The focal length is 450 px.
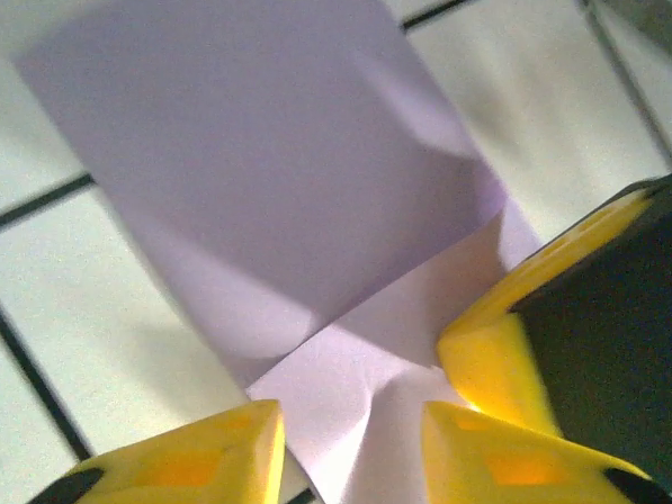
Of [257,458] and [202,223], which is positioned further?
[202,223]

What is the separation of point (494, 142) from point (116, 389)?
0.13 meters

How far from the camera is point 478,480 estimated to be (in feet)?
0.20

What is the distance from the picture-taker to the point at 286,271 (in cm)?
12.2

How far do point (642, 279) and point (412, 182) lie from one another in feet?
0.23

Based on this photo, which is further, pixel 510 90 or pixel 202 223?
pixel 510 90

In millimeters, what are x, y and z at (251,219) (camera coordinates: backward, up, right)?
(-122, 9, -23)

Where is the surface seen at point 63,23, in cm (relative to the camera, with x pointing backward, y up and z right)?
(-11.7, 6.0, -7.1)

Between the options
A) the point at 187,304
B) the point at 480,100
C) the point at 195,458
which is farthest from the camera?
the point at 480,100

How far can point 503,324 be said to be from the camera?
0.09 meters

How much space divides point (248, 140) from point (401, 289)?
0.06 metres

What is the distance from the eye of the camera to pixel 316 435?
4.70 inches

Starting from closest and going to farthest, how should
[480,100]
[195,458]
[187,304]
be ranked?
[195,458] < [187,304] < [480,100]

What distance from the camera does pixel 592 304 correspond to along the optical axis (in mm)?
82

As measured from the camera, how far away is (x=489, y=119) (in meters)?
0.14

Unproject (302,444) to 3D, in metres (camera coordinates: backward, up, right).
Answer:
(-0.118, -0.052, -0.009)

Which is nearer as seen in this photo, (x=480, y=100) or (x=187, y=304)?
(x=187, y=304)

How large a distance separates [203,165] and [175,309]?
3.9cm

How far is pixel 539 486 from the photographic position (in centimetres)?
5.9

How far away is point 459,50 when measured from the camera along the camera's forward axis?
0.14 metres

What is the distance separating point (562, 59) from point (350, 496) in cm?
15.3

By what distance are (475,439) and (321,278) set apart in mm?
63

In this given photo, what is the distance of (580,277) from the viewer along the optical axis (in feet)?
0.27
